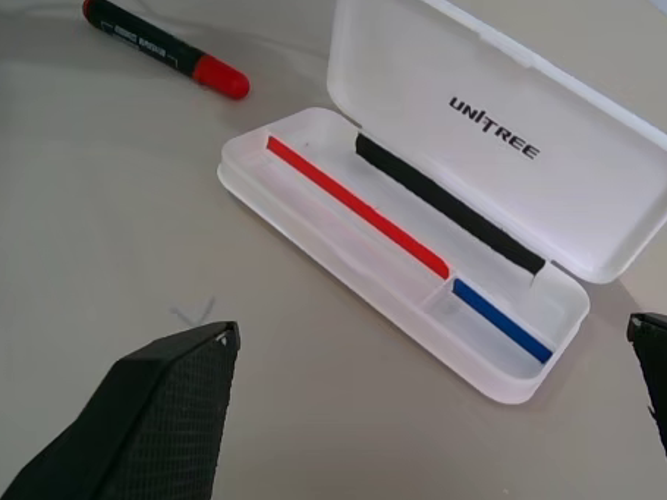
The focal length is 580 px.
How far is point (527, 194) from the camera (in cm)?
28.4
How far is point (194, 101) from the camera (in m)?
0.34
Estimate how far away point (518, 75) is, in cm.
25.3
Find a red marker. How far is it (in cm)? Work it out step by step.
Position in the image: (163, 44)
Edges: (83, 4), (248, 92)
Span in pixels = √((248 - 83)² + (92 - 4)²) = 187 px
Actual span ≈ 12.0 cm
Depth = focal length × actual span / span in pixels = 580 × 12.0 / 187 = 37.2 cm
